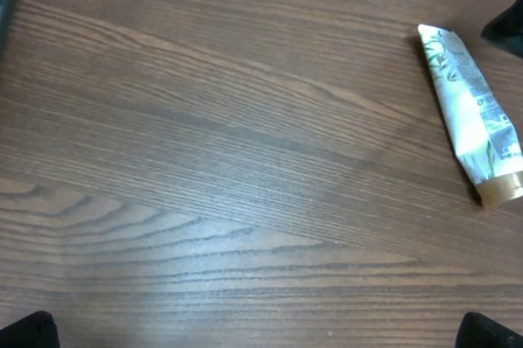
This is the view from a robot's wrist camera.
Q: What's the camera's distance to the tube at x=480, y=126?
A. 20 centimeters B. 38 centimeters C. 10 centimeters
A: B
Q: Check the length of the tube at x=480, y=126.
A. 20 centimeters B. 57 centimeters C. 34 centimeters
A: A
